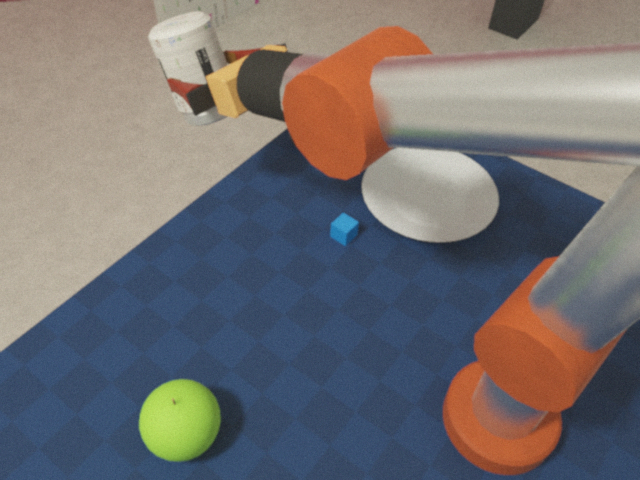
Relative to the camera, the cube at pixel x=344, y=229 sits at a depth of 0.80 meters.
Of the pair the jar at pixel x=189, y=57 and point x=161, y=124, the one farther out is point x=161, y=124.
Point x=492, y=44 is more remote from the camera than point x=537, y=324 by 2.27 meters.
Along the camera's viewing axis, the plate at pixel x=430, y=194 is 0.88 meters out.
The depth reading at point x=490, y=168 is 0.93 meters.
